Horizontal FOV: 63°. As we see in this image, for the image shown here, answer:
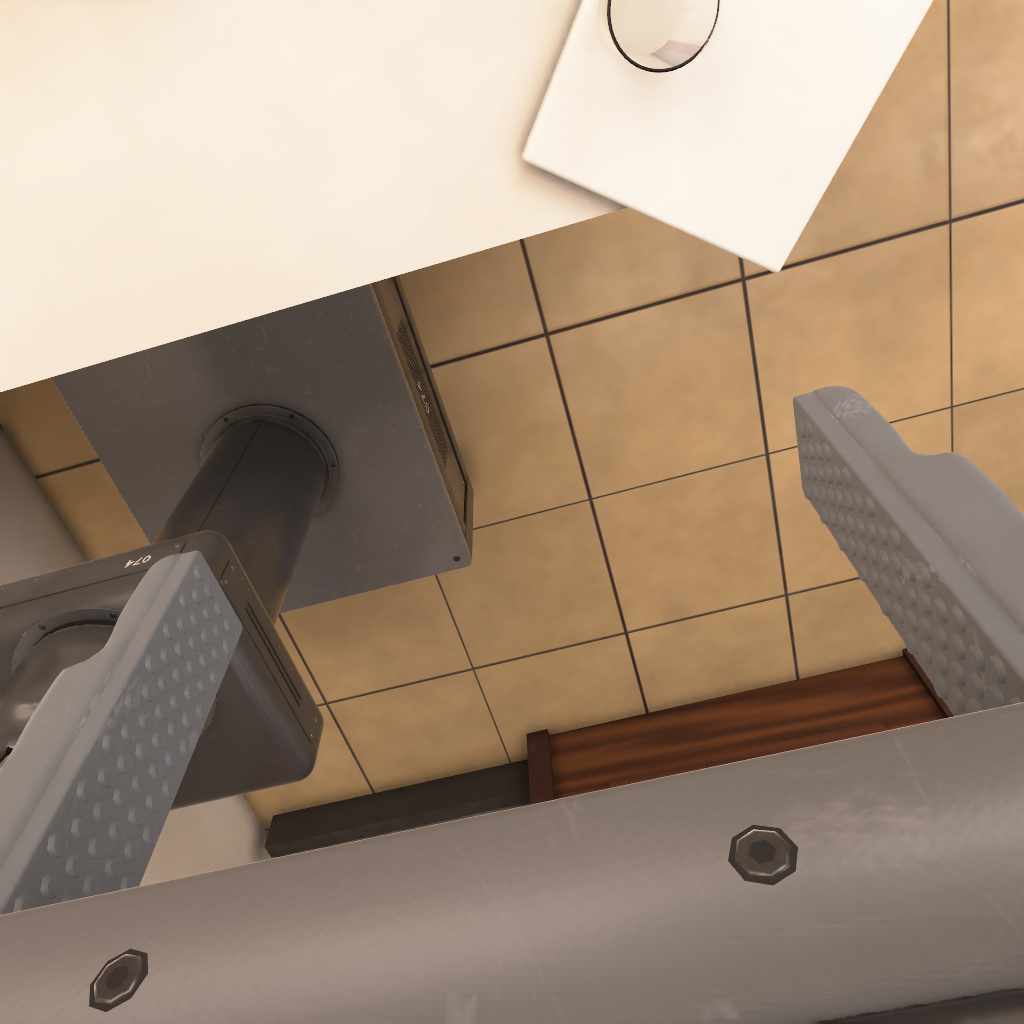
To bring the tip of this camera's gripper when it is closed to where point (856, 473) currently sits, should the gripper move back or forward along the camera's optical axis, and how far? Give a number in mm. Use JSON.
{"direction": "back", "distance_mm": 36}

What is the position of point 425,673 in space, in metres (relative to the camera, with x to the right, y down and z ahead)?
(-0.188, 0.351, 1.798)

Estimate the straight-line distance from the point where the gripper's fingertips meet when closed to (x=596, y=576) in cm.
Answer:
154.3

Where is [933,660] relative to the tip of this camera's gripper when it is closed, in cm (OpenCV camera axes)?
(5.5, 1.7, -5.1)

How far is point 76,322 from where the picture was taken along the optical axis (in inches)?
26.20

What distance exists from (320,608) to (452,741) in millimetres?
464

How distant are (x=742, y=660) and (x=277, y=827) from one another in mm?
1158

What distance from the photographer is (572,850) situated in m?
0.063

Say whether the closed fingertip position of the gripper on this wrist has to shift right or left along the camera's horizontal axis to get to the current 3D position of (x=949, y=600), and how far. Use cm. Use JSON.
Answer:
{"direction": "right", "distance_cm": 5.3}

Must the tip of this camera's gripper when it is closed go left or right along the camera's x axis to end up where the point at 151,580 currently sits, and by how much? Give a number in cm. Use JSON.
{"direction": "left", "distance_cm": 6.2}

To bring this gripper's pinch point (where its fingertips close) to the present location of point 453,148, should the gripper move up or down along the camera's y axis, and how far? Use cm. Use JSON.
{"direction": "up", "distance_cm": 26.9}

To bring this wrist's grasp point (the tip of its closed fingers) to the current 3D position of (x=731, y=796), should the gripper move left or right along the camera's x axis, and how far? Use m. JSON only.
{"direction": "right", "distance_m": 0.020}

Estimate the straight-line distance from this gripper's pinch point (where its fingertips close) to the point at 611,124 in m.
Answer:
0.522

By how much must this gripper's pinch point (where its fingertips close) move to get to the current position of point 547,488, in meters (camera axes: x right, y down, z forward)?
(0.070, -0.046, 1.421)

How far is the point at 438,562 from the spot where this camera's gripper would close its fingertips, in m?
1.148

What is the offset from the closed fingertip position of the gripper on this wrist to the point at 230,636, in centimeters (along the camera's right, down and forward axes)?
(-5.2, 2.3, 0.5)

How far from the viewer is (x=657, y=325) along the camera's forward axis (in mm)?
1421

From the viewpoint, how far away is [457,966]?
0.058 meters

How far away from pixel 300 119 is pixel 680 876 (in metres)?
0.641

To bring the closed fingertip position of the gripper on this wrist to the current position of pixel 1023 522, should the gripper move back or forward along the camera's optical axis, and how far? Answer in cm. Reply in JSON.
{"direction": "back", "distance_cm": 5.5}
